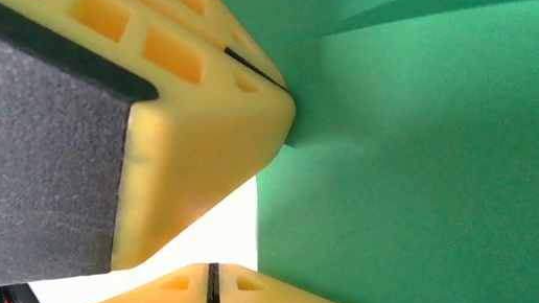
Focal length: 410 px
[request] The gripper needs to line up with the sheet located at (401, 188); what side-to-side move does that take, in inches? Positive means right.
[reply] 1.2
